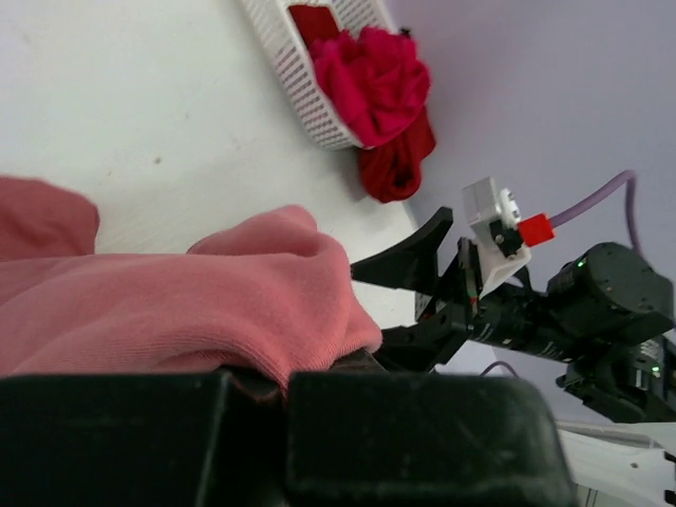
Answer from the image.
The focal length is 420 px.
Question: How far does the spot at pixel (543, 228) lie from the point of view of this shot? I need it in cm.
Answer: 27.0

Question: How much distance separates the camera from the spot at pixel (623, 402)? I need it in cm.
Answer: 31.8

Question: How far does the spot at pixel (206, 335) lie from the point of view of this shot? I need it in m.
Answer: 0.082

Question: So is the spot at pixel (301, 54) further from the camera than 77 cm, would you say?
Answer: No.

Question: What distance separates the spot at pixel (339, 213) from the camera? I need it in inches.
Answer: 25.8

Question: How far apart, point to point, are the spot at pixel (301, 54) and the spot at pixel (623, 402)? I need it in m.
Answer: 0.513

